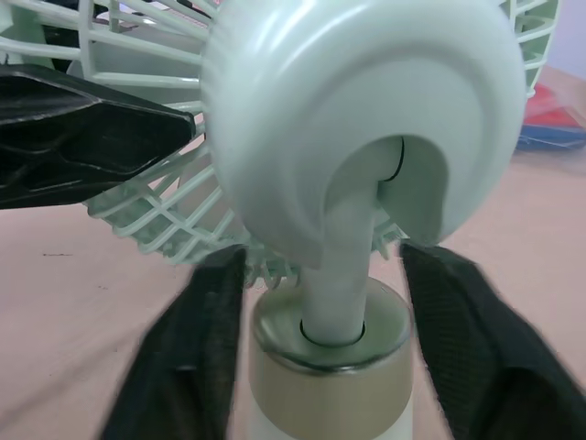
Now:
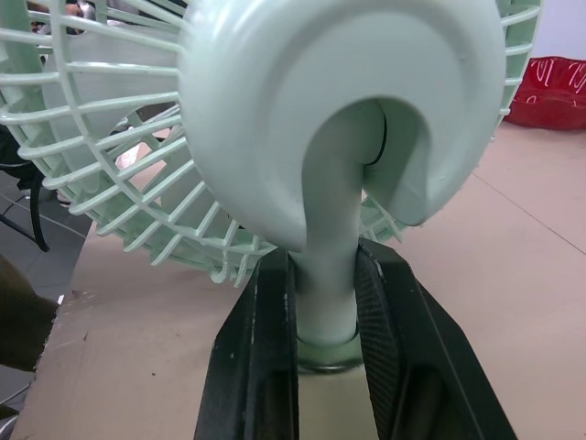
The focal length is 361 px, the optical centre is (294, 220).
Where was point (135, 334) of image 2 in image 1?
out of view
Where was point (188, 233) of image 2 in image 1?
moved
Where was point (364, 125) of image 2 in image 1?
moved
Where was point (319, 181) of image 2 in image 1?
moved
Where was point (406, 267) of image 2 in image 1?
on the gripper
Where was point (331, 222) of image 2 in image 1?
moved
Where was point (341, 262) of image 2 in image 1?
moved
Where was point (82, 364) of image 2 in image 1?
out of view
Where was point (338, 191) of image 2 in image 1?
moved
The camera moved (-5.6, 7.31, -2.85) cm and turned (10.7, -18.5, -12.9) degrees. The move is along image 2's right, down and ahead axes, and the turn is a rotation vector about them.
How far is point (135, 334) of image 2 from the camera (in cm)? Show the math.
In image 1: out of view, so can't triangulate
Estimated depth ≈ 22.9 cm
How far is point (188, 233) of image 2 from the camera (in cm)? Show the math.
In image 1: it moved, so can't triangulate
Estimated depth ≈ 8.8 cm
